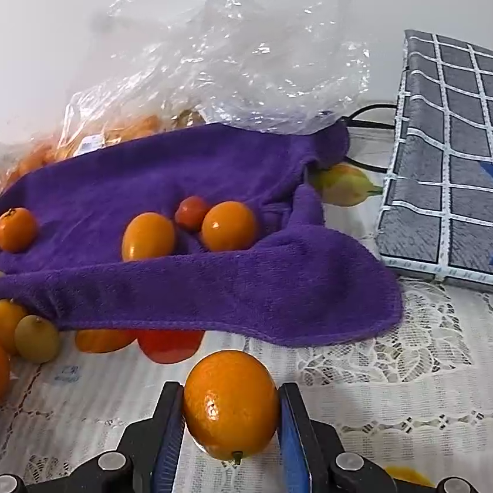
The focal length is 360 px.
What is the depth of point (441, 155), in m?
0.209
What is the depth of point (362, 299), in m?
0.152
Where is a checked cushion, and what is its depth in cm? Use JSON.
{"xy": [488, 137], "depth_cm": 20.5}
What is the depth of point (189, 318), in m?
0.179
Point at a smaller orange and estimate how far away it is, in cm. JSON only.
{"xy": [231, 405], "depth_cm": 10.4}
